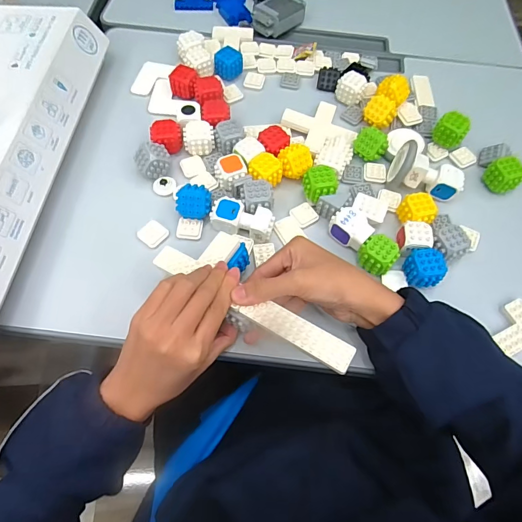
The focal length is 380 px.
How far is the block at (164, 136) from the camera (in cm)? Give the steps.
Edges: (170, 119), (170, 155)
True span ≈ 4.5 cm
Span in pixels = 155 − 119 = 36 px
Depth = focal length × true span / span in pixels = 380 × 4.5 / 36 = 47.5 cm
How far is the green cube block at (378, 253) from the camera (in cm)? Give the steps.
Edges: (390, 238), (367, 272)
True span ≈ 4.4 cm
Span in pixels = √((390 − 367)² + (272 − 238)²) = 41 px
Depth = focal length × true span / span in pixels = 380 × 4.4 / 41 = 40.8 cm
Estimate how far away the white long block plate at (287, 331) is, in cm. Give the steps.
Edges: (232, 305), (346, 370)
True span ≈ 11.3 cm
Span in pixels = √((346 − 232)² + (370 − 305)²) = 131 px
Depth = focal length × true span / span in pixels = 380 × 11.3 / 131 = 32.8 cm
